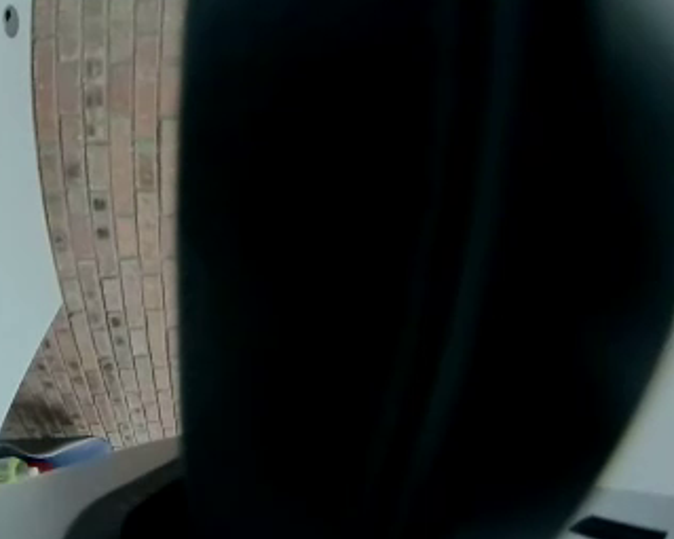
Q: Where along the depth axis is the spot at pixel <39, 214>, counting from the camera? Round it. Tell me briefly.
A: About 68 centimeters from the camera.
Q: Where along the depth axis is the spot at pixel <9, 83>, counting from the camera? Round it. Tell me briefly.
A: About 47 centimeters from the camera.
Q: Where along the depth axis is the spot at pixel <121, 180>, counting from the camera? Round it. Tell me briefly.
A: About 80 centimeters from the camera.
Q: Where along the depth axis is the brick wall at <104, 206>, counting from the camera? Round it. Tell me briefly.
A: About 80 centimeters from the camera.
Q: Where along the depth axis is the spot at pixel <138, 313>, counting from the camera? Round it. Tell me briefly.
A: About 101 centimeters from the camera.
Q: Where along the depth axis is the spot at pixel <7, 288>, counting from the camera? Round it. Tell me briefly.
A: About 53 centimeters from the camera.
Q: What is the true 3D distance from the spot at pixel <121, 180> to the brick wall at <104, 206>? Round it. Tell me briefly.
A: About 10 centimeters apart.
